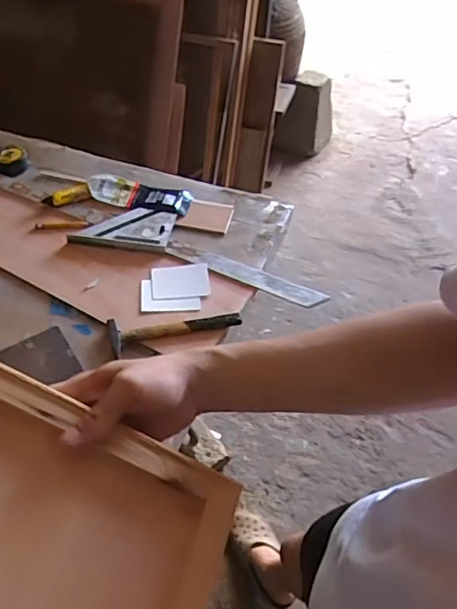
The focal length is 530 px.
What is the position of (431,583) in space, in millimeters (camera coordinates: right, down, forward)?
(133, 187, 378)

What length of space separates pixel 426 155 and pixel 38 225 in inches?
81.17

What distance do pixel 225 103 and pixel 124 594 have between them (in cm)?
178.4

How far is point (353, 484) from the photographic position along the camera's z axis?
1.50 m

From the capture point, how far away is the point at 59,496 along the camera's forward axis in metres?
0.37

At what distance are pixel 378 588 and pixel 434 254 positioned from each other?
180.0cm

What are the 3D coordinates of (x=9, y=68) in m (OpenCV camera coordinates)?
(-0.709, -0.764, 1.646)

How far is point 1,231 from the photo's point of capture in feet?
3.17

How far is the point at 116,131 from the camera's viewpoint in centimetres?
179.8

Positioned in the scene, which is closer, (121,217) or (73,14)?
(121,217)

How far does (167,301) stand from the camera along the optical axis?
864 mm

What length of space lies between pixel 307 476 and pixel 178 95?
4.102 feet

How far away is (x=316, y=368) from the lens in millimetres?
435

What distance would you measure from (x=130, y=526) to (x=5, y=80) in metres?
1.74

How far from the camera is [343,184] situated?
91.98 inches

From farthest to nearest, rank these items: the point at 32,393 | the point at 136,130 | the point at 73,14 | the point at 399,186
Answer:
the point at 399,186
the point at 136,130
the point at 73,14
the point at 32,393

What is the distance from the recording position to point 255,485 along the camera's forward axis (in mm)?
1466

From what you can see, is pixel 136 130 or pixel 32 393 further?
pixel 136 130

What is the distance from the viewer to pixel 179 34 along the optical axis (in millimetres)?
1615

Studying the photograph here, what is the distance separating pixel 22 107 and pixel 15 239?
1060 mm

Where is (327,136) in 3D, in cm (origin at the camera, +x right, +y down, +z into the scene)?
(42.5, -74.8, 248.5)

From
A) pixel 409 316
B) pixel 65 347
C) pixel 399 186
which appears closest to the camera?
pixel 409 316

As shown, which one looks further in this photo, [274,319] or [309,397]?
[274,319]
